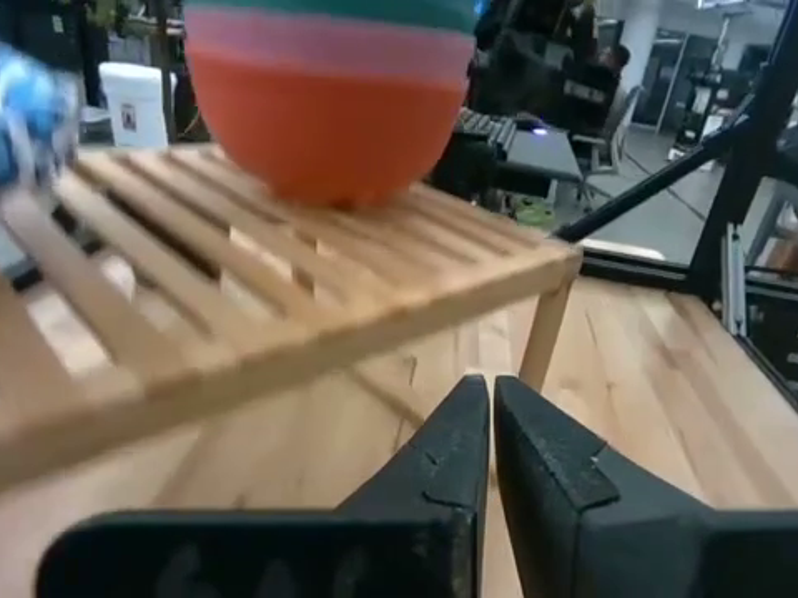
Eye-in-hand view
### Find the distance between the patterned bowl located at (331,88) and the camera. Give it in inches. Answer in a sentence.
The range from the camera to the patterned bowl located at (331,88) is 9.4in.

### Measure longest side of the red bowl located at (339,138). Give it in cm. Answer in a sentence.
Physically, the red bowl located at (339,138) is about 12.2cm in length.

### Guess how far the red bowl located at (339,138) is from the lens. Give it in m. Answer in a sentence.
In camera coordinates, the red bowl located at (339,138) has a depth of 0.256m.

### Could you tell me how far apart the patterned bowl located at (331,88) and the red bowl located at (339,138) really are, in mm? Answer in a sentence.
The distance separating the patterned bowl located at (331,88) and the red bowl located at (339,138) is roughly 24mm.

